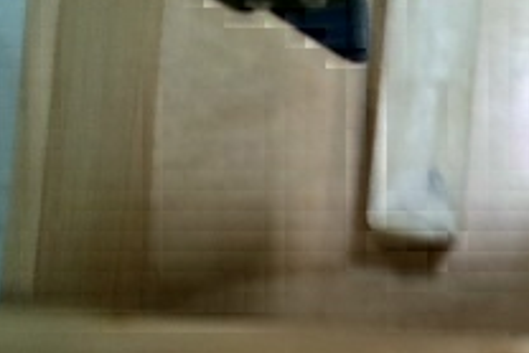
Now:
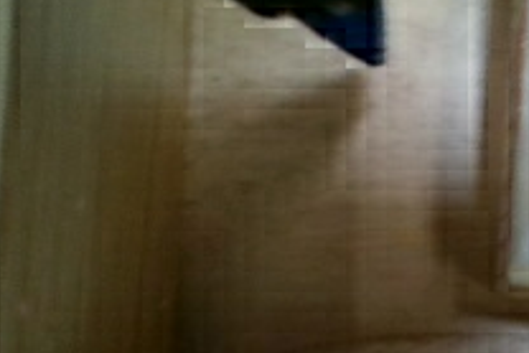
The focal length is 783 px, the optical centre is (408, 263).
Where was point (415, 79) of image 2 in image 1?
[317, 86]
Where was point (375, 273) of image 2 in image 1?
[287, 221]
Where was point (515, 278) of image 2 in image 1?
[372, 221]
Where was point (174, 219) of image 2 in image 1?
[145, 181]
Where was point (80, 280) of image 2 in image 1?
[85, 214]
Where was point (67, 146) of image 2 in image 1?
[79, 130]
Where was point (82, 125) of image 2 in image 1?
[87, 117]
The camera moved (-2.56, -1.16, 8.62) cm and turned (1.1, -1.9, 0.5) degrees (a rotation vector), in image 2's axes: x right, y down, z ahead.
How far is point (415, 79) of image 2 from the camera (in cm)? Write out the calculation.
Match in image 1: (317, 86)
Lens distortion: small
Without the rotation = (317, 86) rotated by (-1.1, 1.9, -0.5) degrees = (342, 103)
Disparity in x = 342 - 415 = -73 px
Pixels from centre = 342 - 408 = -66 px
Depth = (focal length * move right - pixels from centre * move ahead) / disparity = (783 * (-2.56) - (-66) * 8.62) / (-73) = (-2004.48 - (-568.92)) / (-73) = -1435.56 / (-73) = 19.7 cm
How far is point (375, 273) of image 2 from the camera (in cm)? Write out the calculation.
Match in image 1: (287, 221)
Lens distortion: small
Without the rotation = (287, 221) rotated by (-1.1, 1.9, -0.5) degrees = (313, 237)
Disparity in x = 313 - 375 = -62 px
Pixels from centre = 313 - 408 = -95 px
Depth = (focal length * move right - pixels from centre * move ahead) / disparity = (783 * (-2.56) - (-95) * 8.62) / (-62) = (-2004.48 - (-818.9)) / (-62) = -1185.58 / (-62) = 19.1 cm
